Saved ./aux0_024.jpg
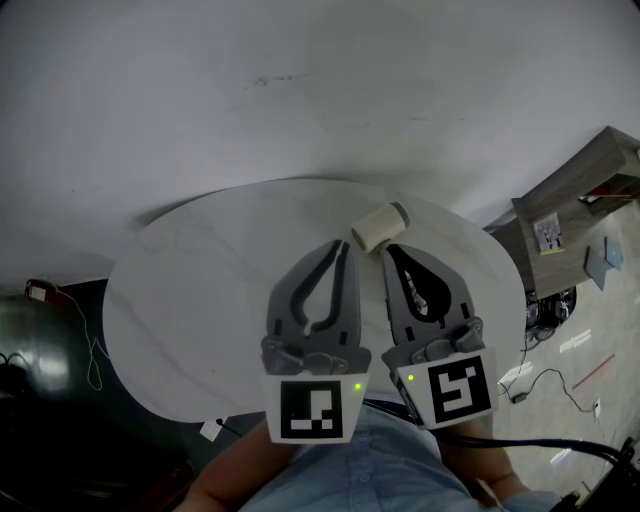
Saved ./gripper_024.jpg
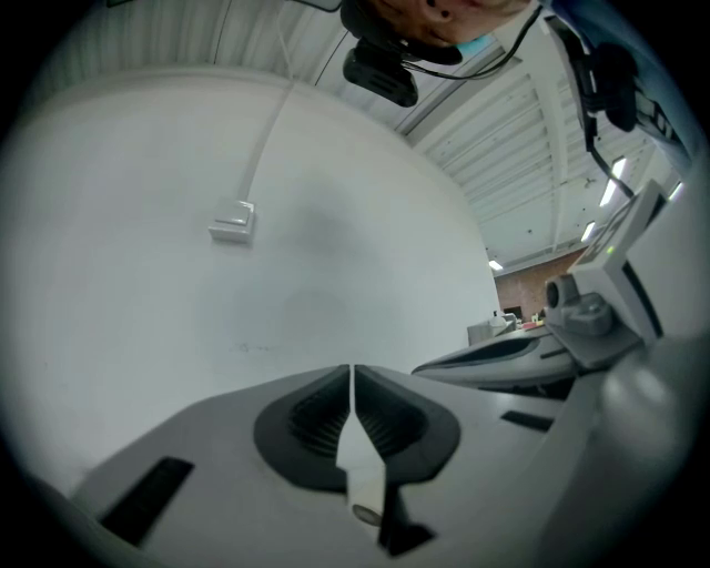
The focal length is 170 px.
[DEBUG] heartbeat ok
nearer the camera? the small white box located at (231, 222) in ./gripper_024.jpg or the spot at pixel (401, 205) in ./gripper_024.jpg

small white box located at (231, 222) in ./gripper_024.jpg

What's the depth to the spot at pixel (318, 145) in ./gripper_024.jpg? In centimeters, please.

51.4

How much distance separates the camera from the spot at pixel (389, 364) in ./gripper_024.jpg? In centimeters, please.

43.8

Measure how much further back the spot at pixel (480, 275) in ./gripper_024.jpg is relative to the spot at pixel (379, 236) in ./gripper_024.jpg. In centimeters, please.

56.8

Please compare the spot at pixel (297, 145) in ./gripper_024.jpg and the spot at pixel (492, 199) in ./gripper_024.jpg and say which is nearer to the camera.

spot at pixel (297, 145) in ./gripper_024.jpg

